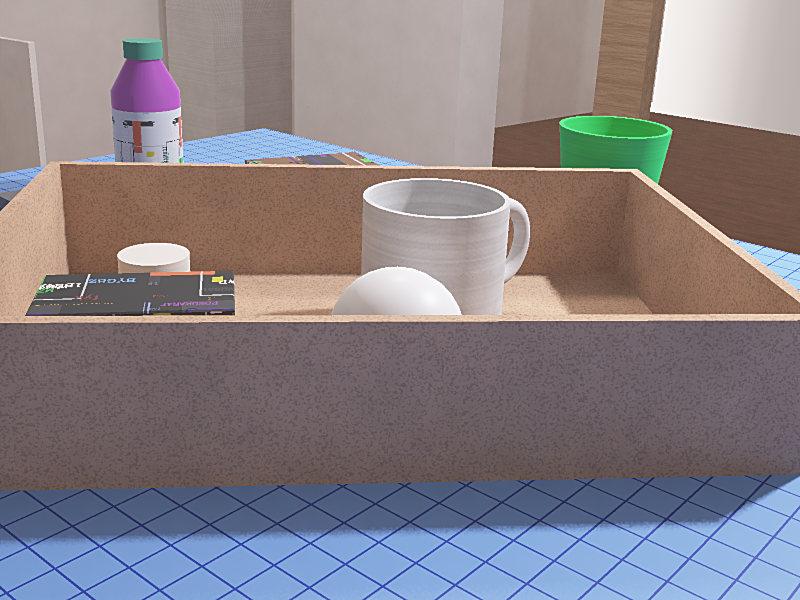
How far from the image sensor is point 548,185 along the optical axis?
0.635 meters

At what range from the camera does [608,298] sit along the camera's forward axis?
618 mm

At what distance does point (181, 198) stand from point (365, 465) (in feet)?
0.909

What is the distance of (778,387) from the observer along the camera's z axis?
0.413 m

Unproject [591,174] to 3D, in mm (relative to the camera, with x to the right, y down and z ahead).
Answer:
(126, -83, 635)

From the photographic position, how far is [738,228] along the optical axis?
3281 mm

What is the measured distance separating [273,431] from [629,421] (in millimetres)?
151

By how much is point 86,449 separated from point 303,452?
8.8 cm

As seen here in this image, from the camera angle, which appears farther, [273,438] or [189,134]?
[189,134]

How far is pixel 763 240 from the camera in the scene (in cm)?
316.3

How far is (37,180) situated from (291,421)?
0.263 m

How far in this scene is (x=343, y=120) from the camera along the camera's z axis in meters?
2.692

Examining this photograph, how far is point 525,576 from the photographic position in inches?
14.02

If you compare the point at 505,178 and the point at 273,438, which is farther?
the point at 505,178

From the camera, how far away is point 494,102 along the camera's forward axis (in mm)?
2540

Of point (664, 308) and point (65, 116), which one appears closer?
point (664, 308)

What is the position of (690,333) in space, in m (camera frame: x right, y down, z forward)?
(0.120, 0.014, 0.399)

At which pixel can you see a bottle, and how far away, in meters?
(146,107), 0.754 meters
